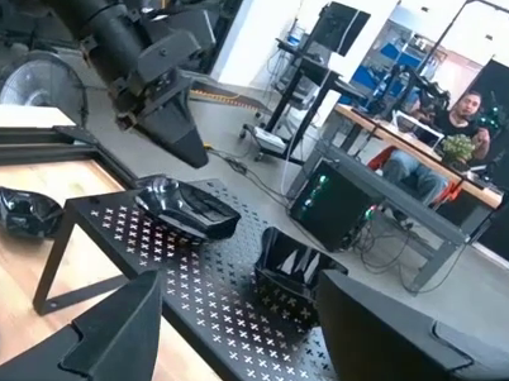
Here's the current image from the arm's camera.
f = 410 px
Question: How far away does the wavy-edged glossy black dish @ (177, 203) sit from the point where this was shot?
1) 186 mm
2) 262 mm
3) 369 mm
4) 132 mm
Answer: 3

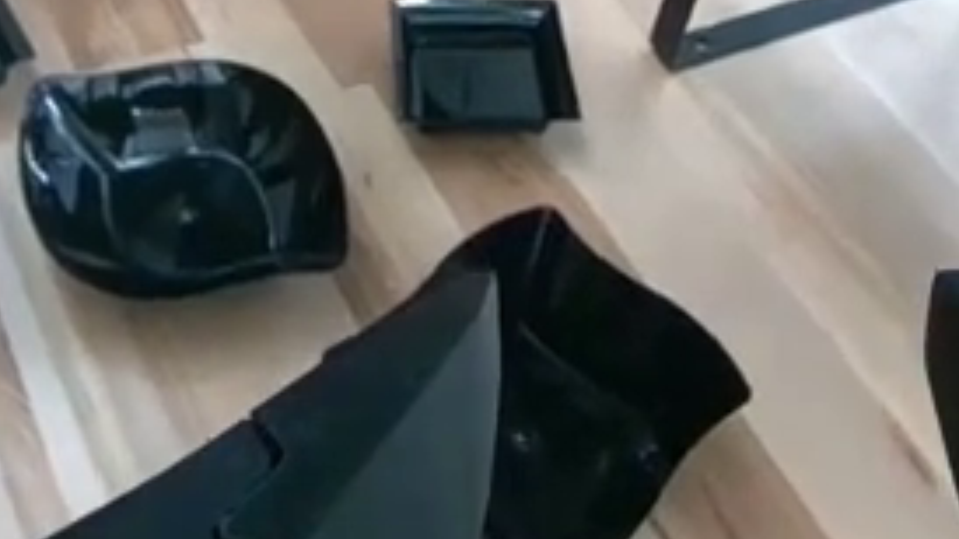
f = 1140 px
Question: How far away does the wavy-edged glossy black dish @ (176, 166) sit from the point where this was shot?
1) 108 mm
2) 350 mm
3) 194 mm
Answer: 2

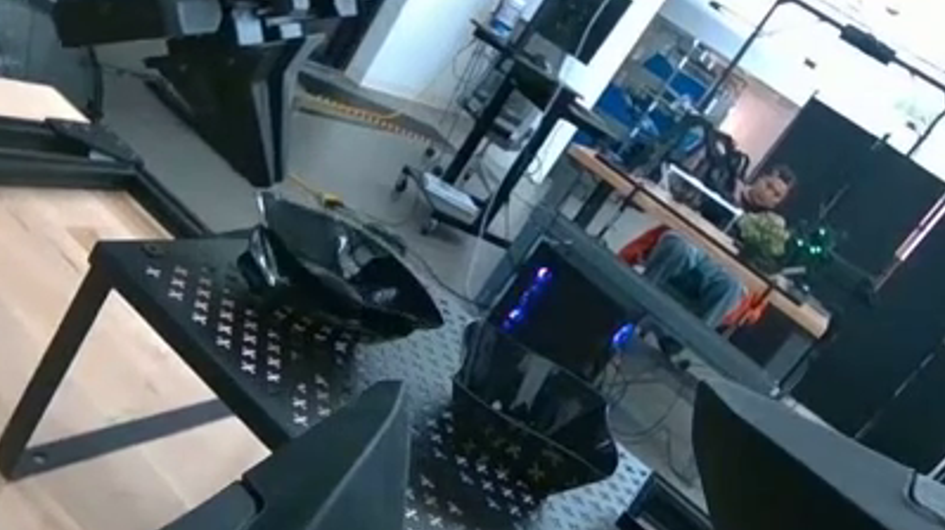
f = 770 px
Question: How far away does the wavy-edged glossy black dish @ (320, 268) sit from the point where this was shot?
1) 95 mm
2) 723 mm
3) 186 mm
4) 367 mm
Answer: 4

